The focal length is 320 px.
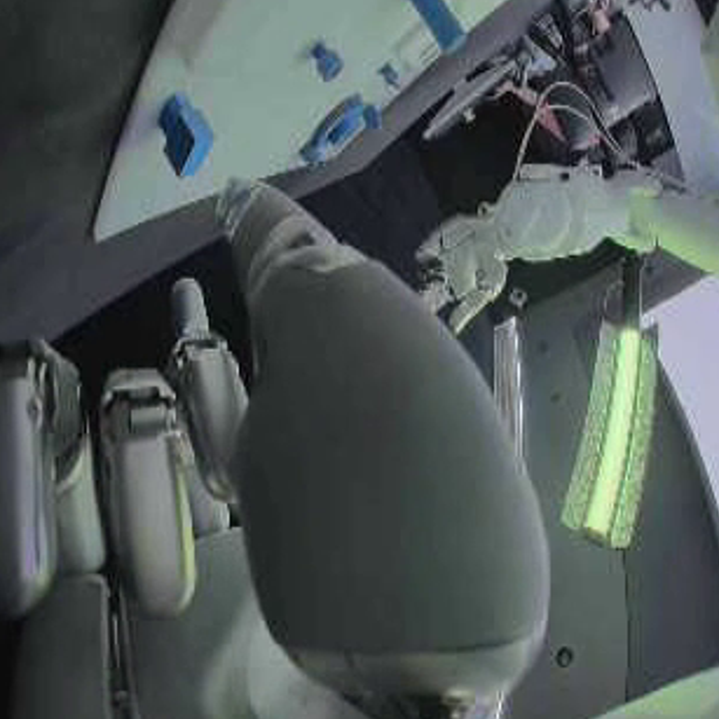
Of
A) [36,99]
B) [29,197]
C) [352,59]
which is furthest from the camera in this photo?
[352,59]

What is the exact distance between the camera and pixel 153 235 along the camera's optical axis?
21.5cm

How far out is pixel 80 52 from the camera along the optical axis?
0.180 feet

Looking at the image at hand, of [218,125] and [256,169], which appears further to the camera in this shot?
[256,169]

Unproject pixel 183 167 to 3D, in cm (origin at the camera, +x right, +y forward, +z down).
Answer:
(-7.2, 11.0, -6.6)

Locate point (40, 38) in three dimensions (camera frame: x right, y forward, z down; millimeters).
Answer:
(-85, 39, -76)

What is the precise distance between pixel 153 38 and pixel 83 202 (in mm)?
82

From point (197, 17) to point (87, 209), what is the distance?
10.6cm

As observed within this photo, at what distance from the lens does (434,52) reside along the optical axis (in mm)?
287

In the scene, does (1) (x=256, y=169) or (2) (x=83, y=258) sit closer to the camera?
(2) (x=83, y=258)

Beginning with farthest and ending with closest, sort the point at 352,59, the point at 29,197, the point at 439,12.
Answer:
1. the point at 352,59
2. the point at 439,12
3. the point at 29,197

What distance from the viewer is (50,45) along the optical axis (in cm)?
4.3

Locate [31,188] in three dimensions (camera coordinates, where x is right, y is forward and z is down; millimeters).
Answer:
(-131, 74, -57)

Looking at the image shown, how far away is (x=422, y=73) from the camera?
0.37 meters

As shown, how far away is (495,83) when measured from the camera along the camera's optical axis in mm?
1304

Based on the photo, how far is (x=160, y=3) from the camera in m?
0.07

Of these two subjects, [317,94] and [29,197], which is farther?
[317,94]

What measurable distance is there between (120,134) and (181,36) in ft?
0.17

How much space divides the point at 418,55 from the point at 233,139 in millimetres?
205

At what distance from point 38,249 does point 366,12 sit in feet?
0.68

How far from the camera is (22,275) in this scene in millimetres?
104

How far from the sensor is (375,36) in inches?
6.85
